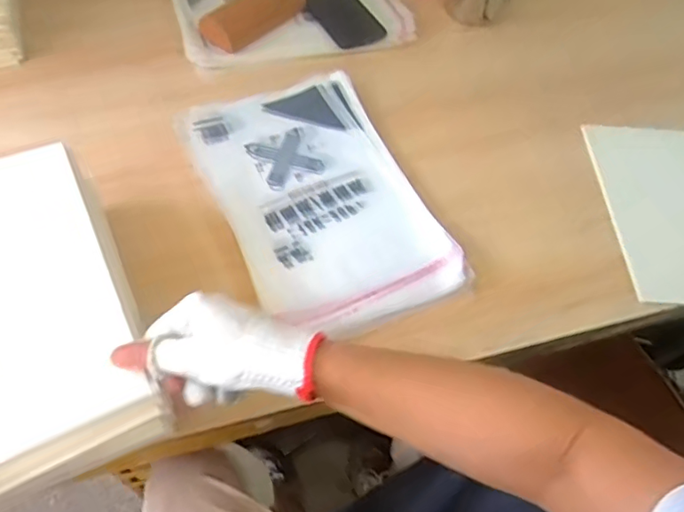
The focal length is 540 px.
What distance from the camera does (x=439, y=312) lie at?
55.9cm

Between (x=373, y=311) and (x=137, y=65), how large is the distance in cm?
45.7

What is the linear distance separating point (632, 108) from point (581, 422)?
130.3 centimetres

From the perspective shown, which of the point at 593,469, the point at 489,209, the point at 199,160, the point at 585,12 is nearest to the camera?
the point at 593,469

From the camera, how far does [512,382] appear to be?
0.367 m

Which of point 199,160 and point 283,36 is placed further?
point 283,36

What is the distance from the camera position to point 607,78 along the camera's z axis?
1434 millimetres

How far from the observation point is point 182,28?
28.32 inches

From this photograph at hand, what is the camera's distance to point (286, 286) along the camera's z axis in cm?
53.5

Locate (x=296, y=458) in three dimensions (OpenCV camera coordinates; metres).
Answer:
(-0.086, 0.381, 1.010)

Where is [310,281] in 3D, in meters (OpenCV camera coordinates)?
(-0.033, 0.026, 0.545)

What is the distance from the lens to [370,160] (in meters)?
0.632

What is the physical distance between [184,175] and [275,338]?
0.305 m

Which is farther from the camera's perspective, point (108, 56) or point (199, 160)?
point (108, 56)

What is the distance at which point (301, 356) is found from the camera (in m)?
0.354

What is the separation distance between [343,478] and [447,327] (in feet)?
1.957

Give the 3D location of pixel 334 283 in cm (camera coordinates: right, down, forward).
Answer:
(-0.8, 2.8, 54.8)

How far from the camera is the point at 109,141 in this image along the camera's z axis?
2.159 ft

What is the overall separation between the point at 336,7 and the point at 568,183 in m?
0.388

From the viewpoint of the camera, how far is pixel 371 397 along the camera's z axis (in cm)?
36.6

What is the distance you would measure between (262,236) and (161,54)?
322 mm

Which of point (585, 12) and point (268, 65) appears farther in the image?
point (585, 12)

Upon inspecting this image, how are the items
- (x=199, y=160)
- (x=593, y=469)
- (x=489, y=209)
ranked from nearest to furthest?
(x=593, y=469) → (x=199, y=160) → (x=489, y=209)
